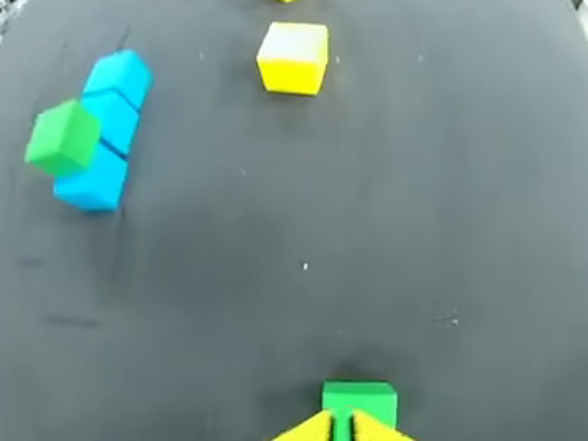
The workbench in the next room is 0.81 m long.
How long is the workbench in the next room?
0.81 m
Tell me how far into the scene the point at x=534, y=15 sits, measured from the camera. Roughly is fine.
20 cm.
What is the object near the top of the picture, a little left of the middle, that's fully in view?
It's a yellow cube.
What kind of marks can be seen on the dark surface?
Small pale specks and faint smudges
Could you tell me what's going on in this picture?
Several brightly coloured cubes sit on a dark surface, with some blue ones and a green one grouped on the left and yellow ones toward the top. At the bottom, the yellow tips of a gripper are by another green cube.
